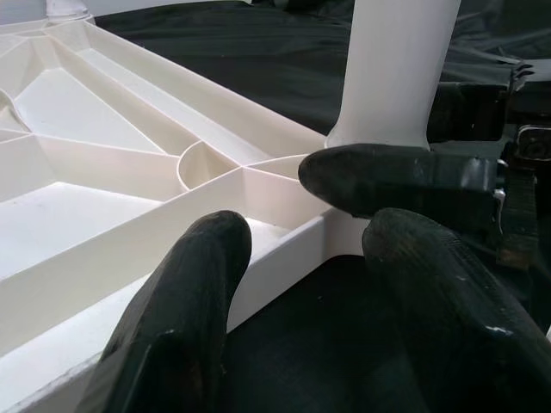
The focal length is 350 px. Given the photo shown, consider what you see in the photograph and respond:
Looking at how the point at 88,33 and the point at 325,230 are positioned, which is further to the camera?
the point at 88,33

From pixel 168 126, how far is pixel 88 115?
0.09 meters

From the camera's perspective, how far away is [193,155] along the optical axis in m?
0.15

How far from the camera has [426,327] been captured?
6.6 centimetres

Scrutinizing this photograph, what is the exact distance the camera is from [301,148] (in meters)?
0.17

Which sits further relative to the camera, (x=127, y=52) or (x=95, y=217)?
(x=127, y=52)

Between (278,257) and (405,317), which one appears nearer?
(405,317)

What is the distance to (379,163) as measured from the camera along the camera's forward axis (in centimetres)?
9.1

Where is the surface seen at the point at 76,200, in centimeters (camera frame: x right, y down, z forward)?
(-9.5, -0.2, 16.3)

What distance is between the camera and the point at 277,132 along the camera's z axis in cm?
18.2

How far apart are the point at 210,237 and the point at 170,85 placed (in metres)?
0.21

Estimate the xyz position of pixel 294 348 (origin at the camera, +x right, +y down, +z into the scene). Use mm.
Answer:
(5, 46, 111)

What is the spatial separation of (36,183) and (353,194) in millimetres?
155

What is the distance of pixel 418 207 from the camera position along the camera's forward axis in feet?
0.29

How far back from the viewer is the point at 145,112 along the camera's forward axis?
204mm

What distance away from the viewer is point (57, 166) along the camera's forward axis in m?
0.17

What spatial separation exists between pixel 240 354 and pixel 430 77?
0.10 m

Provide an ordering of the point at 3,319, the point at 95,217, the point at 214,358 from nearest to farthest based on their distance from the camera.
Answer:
the point at 214,358 → the point at 3,319 → the point at 95,217

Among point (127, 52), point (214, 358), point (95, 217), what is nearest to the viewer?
point (214, 358)

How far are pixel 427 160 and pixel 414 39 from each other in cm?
3.8

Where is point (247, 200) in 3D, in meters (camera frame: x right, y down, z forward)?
(-0.013, -0.002, 0.140)

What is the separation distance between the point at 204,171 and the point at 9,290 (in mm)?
82

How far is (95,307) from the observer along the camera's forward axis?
4.61 inches
